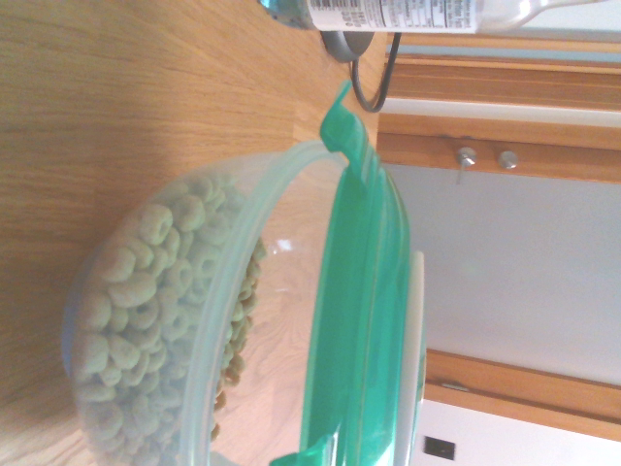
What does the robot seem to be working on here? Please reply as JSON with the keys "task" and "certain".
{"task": "handling a food container, possibly opening or closing it", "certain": false}
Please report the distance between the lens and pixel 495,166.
6.0 ft
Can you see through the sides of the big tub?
Yes, its sides are see-through.
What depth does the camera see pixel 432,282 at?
6.3 ft
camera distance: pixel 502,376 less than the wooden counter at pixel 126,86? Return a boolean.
false
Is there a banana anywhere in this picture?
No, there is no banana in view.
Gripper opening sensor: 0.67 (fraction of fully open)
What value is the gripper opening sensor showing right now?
The gripper opening sensor reads 0.67 of fully open.
